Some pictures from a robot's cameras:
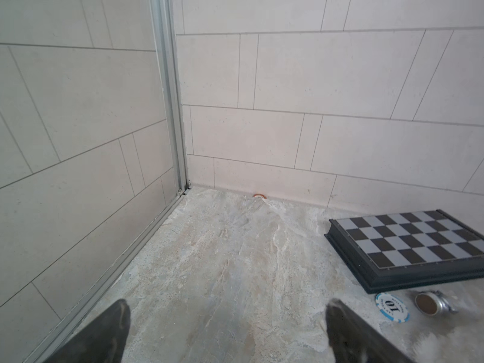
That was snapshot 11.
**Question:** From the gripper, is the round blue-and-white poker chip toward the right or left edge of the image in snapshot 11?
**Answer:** right

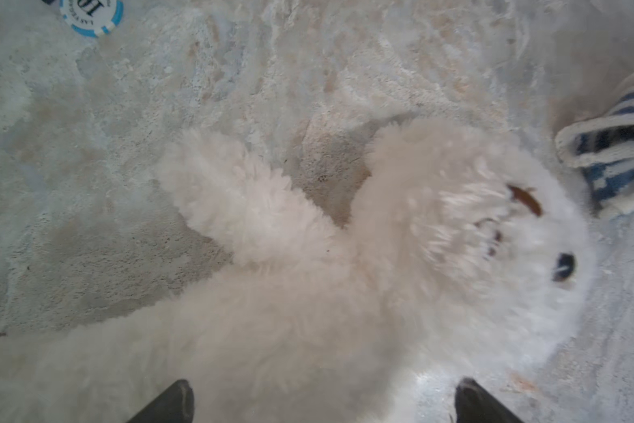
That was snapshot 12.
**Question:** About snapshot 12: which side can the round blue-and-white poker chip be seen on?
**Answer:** left

